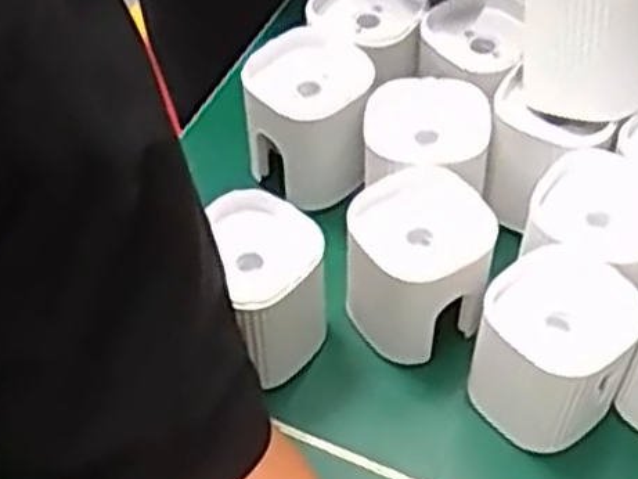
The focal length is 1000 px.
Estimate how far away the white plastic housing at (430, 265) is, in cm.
42.7
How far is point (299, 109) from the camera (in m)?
0.455
